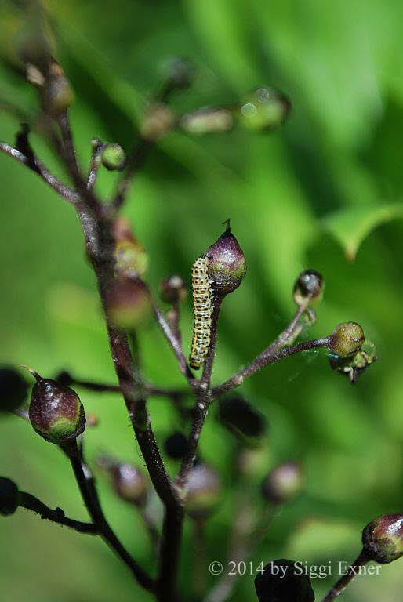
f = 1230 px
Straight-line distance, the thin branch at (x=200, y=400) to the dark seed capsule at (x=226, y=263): 0.7 inches.
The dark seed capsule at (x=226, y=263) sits 6.0 inches from the camera.
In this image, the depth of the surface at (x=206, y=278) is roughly 6.1 inches.
